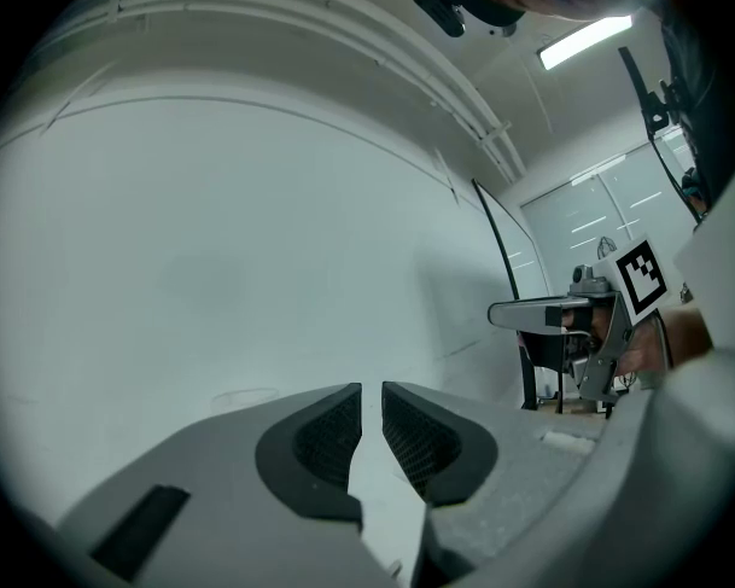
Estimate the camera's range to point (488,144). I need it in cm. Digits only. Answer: 137.1
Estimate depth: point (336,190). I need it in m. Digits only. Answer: 0.626
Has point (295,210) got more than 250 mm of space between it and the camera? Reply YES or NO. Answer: YES
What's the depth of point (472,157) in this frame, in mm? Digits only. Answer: 1799
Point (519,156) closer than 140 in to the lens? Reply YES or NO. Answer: YES
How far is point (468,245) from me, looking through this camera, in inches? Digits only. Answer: 44.2
